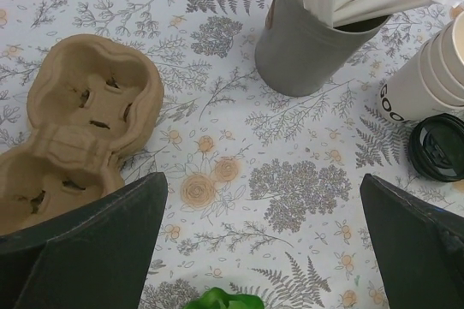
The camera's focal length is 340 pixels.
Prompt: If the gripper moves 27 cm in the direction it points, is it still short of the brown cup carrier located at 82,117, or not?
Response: No.

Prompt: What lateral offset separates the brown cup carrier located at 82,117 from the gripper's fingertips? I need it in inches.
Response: Just about 7.3 in left.

